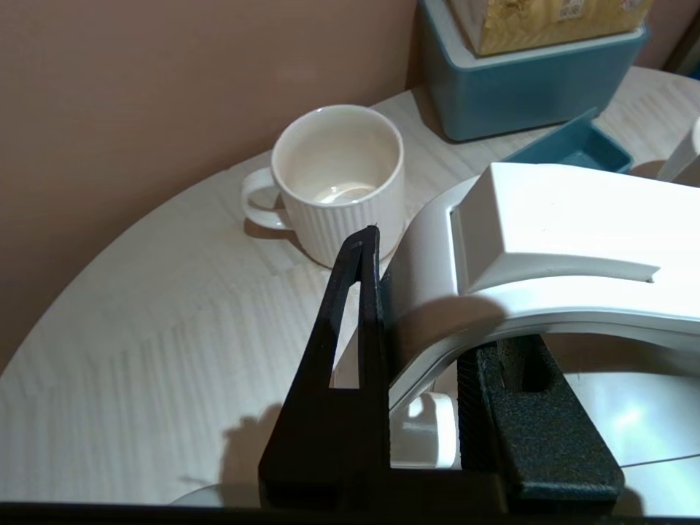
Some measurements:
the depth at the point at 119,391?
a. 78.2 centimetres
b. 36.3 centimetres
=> b
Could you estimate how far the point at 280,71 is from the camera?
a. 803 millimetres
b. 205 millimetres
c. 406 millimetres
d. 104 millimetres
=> c
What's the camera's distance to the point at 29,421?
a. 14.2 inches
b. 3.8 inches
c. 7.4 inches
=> a
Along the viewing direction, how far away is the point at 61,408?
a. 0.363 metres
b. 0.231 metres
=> a
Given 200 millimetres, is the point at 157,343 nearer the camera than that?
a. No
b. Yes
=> a
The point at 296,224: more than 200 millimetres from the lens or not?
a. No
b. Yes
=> b
